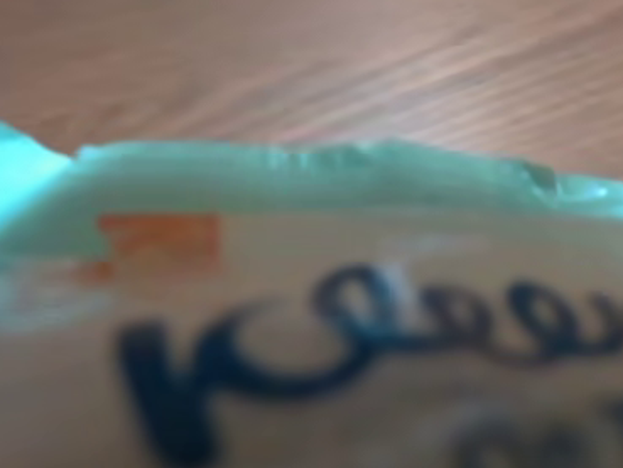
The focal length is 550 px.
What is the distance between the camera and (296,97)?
0.349m

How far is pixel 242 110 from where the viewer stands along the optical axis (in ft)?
1.150

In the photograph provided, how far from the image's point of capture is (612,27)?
1.103 feet

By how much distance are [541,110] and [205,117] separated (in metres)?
0.212

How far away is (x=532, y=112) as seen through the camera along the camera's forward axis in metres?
0.336

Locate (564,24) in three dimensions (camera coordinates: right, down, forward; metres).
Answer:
(0.165, -0.137, 0.339)

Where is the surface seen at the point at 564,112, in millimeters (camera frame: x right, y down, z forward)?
(163, -79, 334)

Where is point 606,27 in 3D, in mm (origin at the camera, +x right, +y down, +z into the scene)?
(193, -136, 336)

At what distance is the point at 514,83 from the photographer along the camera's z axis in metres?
0.338

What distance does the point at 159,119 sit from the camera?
35.4 cm

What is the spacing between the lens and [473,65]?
0.341 m

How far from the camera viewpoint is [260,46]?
35.3 centimetres

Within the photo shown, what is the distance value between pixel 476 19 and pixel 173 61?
0.636 ft

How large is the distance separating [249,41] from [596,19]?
0.226 m

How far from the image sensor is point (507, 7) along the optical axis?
0.343m

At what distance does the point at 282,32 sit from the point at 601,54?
207 millimetres

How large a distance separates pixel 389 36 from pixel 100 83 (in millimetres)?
181
